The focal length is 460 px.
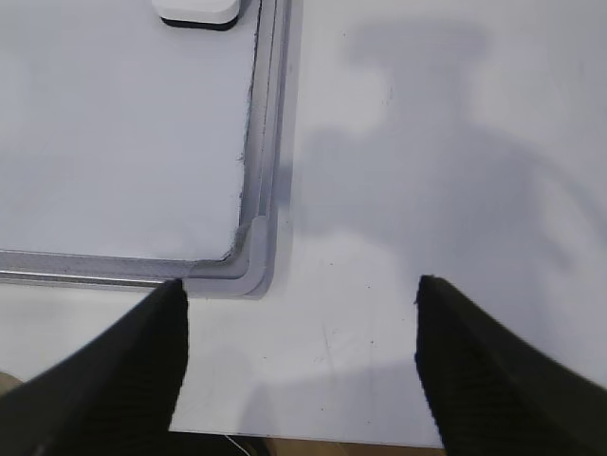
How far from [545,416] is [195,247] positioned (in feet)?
0.771

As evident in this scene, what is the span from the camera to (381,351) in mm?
269

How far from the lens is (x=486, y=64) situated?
13.11 inches

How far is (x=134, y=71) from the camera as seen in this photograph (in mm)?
319

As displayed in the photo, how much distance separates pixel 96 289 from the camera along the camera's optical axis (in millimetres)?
274

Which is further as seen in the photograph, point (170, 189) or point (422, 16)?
point (422, 16)

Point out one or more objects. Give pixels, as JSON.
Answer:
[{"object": "eraser", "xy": [197, 12]}]

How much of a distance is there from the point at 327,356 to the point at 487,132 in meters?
0.182

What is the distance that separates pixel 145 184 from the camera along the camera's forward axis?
0.292 metres

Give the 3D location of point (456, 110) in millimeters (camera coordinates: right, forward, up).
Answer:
(103, 321, 69)

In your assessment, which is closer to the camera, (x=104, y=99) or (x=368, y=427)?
(x=368, y=427)

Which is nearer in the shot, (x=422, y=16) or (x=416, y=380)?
(x=416, y=380)

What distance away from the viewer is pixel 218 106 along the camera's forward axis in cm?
31.0

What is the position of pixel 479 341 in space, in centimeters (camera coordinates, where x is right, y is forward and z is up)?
(3.2, 8.7, -2.4)

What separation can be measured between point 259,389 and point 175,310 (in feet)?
0.562

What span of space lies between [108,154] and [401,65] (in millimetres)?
208

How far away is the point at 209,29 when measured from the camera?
1.080 ft

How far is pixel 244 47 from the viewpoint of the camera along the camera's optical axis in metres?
0.324
